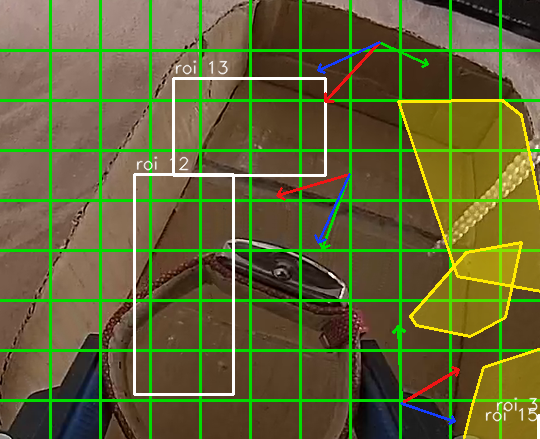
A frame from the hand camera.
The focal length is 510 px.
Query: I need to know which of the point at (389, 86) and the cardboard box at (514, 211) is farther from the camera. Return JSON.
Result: {"answer": "point at (389, 86)"}
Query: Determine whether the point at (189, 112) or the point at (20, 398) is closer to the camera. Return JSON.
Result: {"answer": "point at (20, 398)"}
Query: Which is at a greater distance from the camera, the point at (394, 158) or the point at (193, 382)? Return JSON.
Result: {"answer": "point at (394, 158)"}
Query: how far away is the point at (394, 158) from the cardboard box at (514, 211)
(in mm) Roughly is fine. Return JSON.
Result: {"answer_mm": 82}
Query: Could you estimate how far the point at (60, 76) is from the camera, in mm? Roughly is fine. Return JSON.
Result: {"answer_mm": 294}
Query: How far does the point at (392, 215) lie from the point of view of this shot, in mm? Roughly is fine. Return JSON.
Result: {"answer_mm": 261}
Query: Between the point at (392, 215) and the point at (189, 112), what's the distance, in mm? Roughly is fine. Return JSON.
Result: {"answer_mm": 116}
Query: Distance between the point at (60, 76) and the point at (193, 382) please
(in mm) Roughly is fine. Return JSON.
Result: {"answer_mm": 211}
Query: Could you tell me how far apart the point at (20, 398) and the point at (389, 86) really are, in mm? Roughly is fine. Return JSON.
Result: {"answer_mm": 251}
